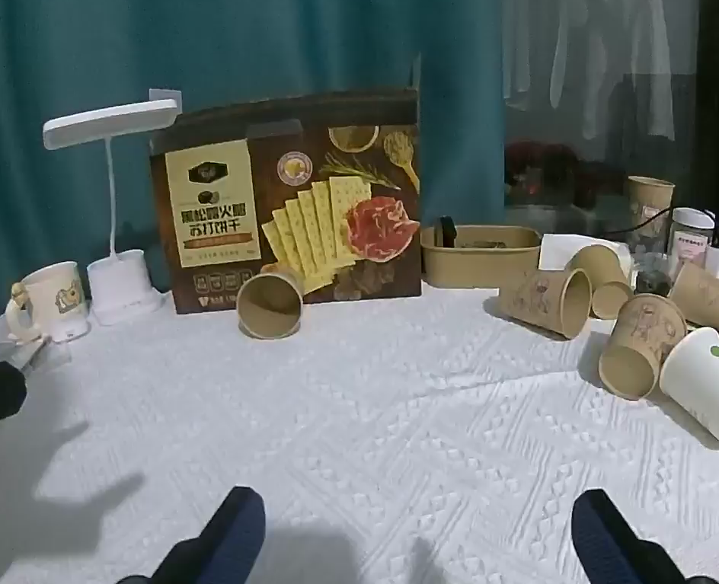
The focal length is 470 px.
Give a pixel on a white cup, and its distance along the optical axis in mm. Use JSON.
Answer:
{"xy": [715, 384], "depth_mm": 271}

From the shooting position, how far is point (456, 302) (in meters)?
0.567

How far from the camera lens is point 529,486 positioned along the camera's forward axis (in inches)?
10.86

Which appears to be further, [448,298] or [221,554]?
[448,298]

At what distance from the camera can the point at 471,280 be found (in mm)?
605

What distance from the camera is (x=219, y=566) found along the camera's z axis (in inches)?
3.00

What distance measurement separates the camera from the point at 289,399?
1.319ft

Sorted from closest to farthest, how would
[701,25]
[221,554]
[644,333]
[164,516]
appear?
[221,554] < [164,516] < [644,333] < [701,25]

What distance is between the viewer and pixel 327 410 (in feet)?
1.256

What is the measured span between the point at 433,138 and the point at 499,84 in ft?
0.397

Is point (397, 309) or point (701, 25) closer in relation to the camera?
point (397, 309)

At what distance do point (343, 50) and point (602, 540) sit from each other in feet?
2.240

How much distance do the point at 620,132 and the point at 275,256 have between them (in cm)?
113.2

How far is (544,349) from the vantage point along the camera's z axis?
443 millimetres

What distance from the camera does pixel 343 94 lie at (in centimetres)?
51.5

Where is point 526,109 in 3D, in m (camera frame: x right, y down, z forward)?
(0.407, -0.481, 1.076)

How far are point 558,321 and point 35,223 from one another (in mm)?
818

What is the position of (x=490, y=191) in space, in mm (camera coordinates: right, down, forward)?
(187, -151, 656)
